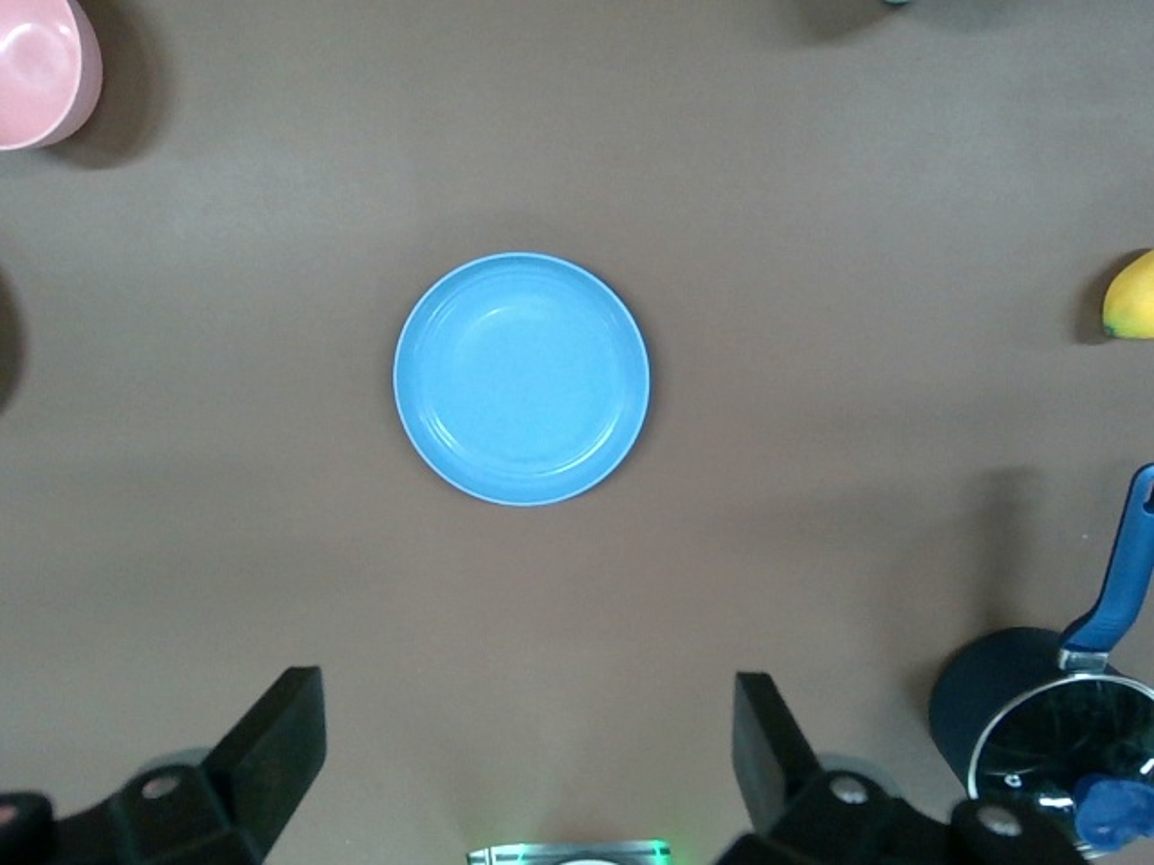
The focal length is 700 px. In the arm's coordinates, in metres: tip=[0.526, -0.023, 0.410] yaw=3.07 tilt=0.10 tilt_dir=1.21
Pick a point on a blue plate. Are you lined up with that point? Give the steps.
Blue plate: at (522, 381)
Going straight down, the gripper lands at: (576, 404)
Offset right in the picture ≈ -0.043 m
Offset up in the picture ≈ 0.019 m
Picture right, in the arm's axes = (cos(yaw), sin(yaw)) = (cos(3.07), sin(3.07)) = (-0.997, 0.072)
Picture up, in the arm's axes = (-sin(yaw), cos(yaw)) = (-0.072, -0.997)
Move = offset right * picture right + offset up * picture up = -0.043 * (-0.997, 0.072) + 0.019 * (-0.072, -0.997) = (0.042, -0.022) m
New position = tip + move = (0.526, -0.023) + (0.042, -0.022) = (0.568, -0.045) m
Distance to move = sqrt(0.042^2 + (-0.022)^2) = 0.047 m
Lined up (within 0.02 m)? 0.047 >= 0.02, so no
